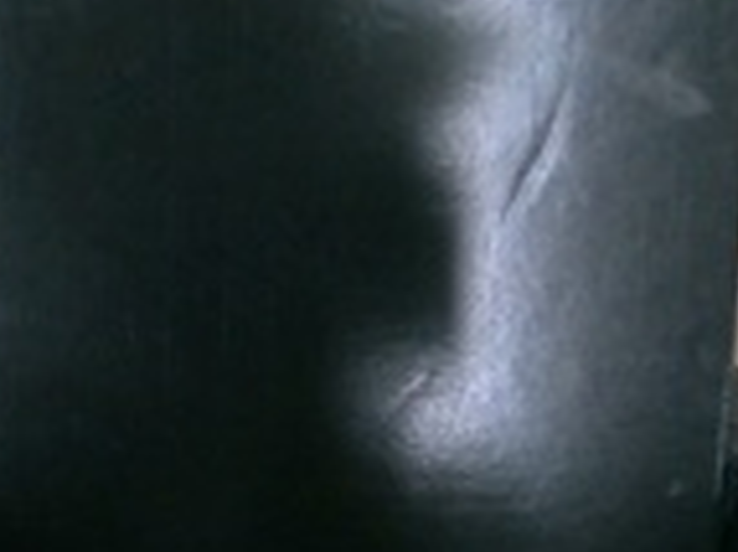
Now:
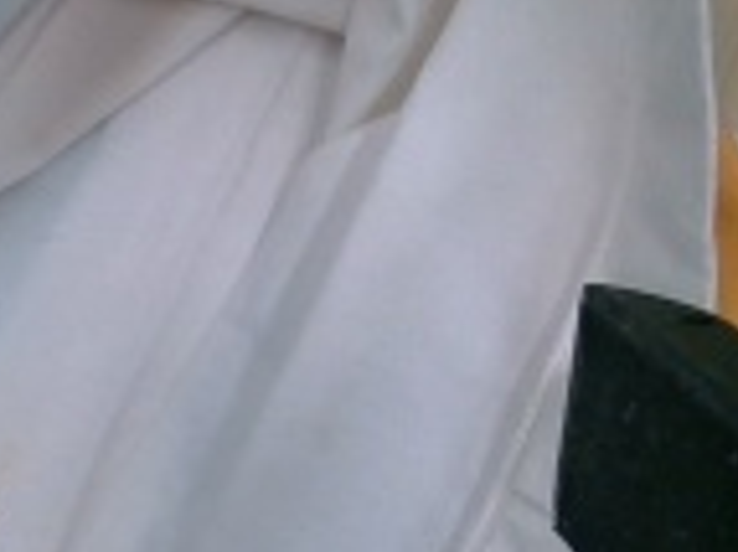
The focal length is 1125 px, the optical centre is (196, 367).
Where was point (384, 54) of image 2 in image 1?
hidden
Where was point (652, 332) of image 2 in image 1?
on the gripper
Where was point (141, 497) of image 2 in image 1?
out of view
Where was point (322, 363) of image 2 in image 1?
hidden
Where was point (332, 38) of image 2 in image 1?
hidden
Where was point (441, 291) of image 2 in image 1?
hidden
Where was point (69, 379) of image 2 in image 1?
out of view
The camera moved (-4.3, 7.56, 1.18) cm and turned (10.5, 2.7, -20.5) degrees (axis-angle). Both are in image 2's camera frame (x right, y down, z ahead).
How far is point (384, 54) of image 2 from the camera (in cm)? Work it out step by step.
Match in image 1: hidden, so can't triangulate
Depth: about 22.9 cm
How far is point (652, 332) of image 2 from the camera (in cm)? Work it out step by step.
Match in image 1: it moves with the camera, so can't triangulate
Depth: about 9.4 cm
